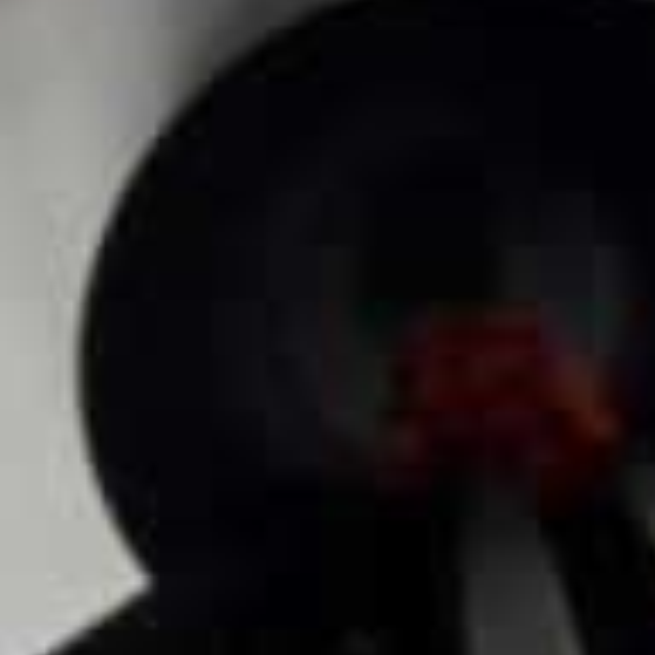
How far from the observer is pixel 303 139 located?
20.5 cm

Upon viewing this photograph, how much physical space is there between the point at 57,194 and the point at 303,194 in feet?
0.23

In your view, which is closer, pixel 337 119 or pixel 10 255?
pixel 337 119

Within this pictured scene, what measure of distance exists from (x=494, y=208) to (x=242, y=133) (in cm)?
7.7

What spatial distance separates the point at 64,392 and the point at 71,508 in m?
0.04

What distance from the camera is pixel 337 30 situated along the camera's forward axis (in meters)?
0.17

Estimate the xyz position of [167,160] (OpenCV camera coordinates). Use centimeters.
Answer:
(-3.2, -3.4, 16.6)

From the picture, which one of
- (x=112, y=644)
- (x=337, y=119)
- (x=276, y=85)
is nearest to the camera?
(x=112, y=644)

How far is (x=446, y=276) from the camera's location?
0.23 metres

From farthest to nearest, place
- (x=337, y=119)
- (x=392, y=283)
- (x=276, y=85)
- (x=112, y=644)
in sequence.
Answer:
(x=392, y=283), (x=337, y=119), (x=276, y=85), (x=112, y=644)

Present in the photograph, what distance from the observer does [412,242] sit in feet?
0.74

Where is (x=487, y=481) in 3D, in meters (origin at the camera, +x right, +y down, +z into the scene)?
(0.021, 0.020, 0.109)

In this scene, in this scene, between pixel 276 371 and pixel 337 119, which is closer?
pixel 337 119

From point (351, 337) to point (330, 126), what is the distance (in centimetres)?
6.0

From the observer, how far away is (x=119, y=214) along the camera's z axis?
0.17 metres

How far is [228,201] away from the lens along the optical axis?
0.20 metres

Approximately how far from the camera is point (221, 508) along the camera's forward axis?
20.8cm

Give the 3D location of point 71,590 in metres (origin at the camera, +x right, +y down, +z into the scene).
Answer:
(-0.080, 0.083, 0.261)

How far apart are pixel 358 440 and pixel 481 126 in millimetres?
94

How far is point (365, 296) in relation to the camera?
0.23 metres

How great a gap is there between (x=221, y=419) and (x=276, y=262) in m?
0.04

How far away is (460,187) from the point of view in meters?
0.22

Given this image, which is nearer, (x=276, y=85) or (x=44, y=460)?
(x=276, y=85)
